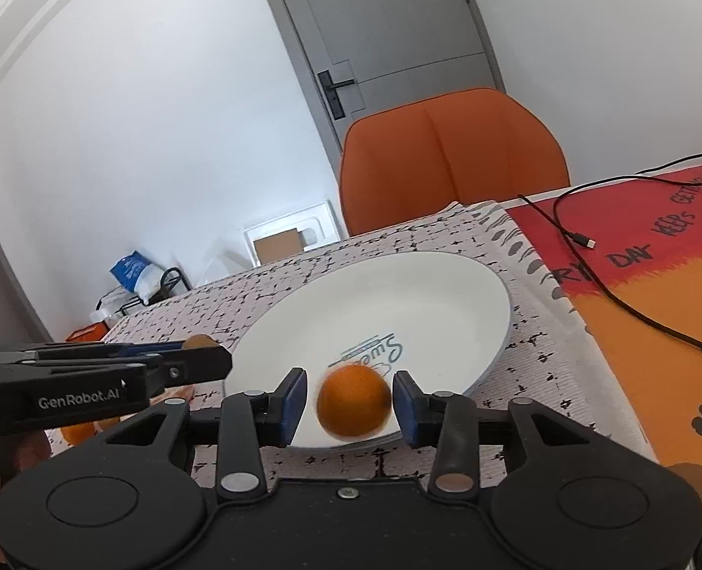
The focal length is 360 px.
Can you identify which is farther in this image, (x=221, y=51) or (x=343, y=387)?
(x=221, y=51)

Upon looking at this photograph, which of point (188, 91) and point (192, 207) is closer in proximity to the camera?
point (188, 91)

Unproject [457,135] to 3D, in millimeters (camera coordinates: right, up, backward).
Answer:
(225, 316, -705)

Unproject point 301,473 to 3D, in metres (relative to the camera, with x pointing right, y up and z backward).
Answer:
(-0.029, -0.111, -0.195)

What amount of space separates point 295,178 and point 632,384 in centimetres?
167.4

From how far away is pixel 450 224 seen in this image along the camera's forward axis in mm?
432

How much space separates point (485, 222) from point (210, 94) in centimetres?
161.9

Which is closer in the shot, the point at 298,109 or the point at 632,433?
the point at 632,433

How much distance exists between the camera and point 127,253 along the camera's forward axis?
75.30 inches

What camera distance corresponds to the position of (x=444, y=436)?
0.074 meters

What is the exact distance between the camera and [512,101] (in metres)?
0.652

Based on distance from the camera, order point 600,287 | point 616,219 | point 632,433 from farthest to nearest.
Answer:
point 616,219 > point 600,287 > point 632,433

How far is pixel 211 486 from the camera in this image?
20.0cm

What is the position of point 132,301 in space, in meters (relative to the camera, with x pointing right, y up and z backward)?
(-1.302, -0.096, -1.903)

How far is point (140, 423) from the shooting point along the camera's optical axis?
7.3cm

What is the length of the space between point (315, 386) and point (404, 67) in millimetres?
1562

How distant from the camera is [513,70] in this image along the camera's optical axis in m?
1.219

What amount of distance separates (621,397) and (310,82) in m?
1.652

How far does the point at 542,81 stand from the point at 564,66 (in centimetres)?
20.8

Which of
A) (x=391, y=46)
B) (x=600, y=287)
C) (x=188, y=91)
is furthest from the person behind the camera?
(x=188, y=91)

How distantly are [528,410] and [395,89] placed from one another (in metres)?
1.646

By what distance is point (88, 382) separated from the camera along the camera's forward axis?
0.335 ft

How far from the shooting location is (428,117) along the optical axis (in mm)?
719
